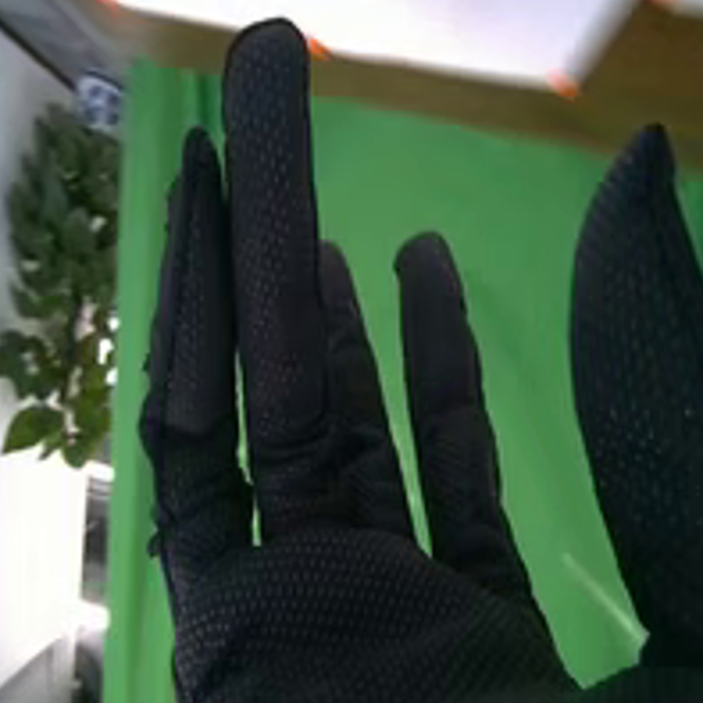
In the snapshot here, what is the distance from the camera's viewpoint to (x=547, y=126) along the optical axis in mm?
273

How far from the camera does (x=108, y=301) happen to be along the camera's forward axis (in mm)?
2701

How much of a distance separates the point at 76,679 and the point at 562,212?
4158 millimetres

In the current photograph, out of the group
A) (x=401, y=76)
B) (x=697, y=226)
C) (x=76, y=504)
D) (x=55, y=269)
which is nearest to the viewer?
(x=401, y=76)

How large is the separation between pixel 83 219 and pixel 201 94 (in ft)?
5.740

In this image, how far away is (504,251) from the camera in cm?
110.2

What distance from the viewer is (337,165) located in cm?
116.0

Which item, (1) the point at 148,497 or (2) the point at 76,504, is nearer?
(1) the point at 148,497

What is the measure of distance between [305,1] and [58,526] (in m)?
3.746

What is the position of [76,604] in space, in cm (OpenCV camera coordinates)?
(-233.4, 121.1, 338.4)

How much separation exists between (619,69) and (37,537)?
3.715 meters

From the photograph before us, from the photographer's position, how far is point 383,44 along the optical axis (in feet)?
0.783

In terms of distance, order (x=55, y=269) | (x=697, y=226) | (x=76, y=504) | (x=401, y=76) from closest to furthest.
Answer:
(x=401, y=76) → (x=697, y=226) → (x=55, y=269) → (x=76, y=504)

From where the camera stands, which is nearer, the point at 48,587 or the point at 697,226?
the point at 697,226

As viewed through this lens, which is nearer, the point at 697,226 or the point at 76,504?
the point at 697,226

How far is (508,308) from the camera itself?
110.4 cm

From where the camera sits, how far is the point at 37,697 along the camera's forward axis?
3.038 meters

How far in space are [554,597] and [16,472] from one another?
3214 mm

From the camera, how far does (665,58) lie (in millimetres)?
203

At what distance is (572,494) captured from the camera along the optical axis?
1.089 metres

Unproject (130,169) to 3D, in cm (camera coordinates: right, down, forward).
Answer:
(-67.4, -31.2, 121.7)

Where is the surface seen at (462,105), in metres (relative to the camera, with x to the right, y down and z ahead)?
(0.075, -0.095, 0.275)

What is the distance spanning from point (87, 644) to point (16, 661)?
2.353 ft
